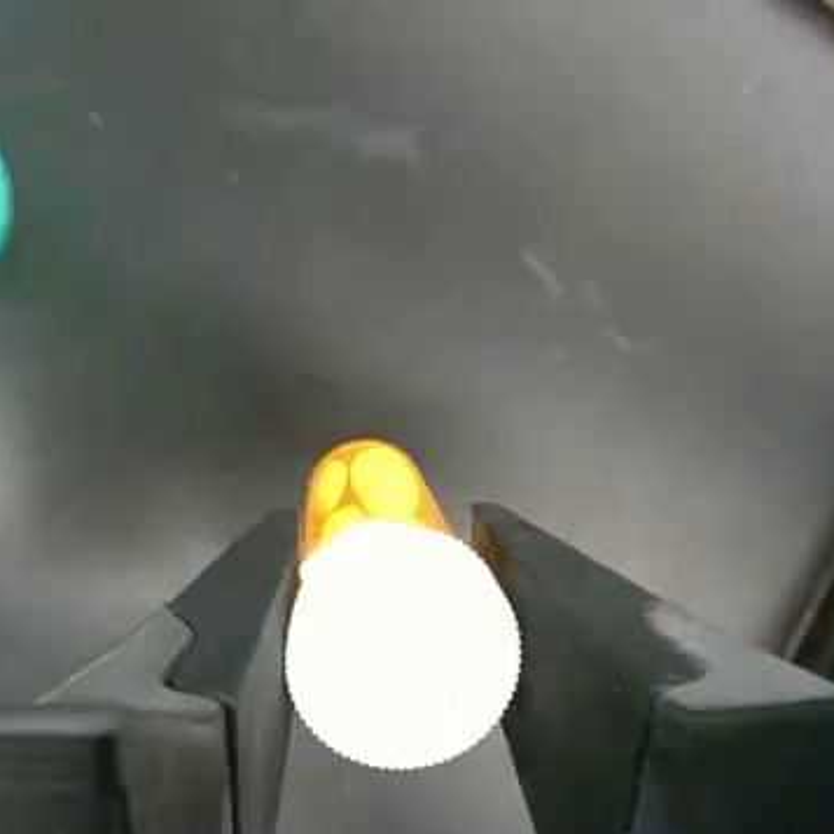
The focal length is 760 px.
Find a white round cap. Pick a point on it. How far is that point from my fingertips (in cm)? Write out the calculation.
Where the fingertips would meet: pixel (399, 546), depth: about 10.9 cm
White round cap: pixel (402, 643), depth: about 8.7 cm
Ahead = object depth - fingertip depth = 8.7 - 10.9 = -2.2 cm
Right of the fingertips: about -0.2 cm
Down from the fingertips: about 0.8 cm
Straight-line distance = sqrt(ahead^2 + right^2 + down^2) = sqrt((-2.2)^2 + (-0.2)^2 + 0.8^2) = 2.3 cm
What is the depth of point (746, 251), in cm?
19.4
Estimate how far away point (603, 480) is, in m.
0.20
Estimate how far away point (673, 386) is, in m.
0.20
